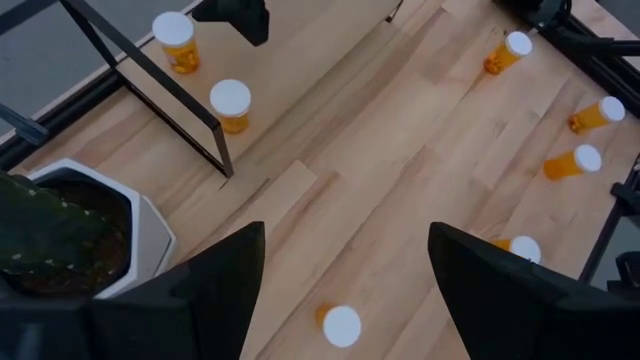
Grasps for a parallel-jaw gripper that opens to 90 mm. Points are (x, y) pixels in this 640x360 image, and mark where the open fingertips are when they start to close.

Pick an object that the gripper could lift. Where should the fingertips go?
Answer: [[563, 145], [579, 181]]

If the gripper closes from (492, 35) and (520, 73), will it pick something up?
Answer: Yes

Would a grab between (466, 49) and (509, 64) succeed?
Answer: No

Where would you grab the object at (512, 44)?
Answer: [[494, 40], [519, 67]]

